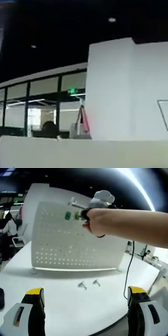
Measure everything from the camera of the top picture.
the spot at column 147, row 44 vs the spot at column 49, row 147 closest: The spot at column 49, row 147.
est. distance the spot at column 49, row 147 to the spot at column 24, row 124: 15 ft.
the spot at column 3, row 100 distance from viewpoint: 17 ft.
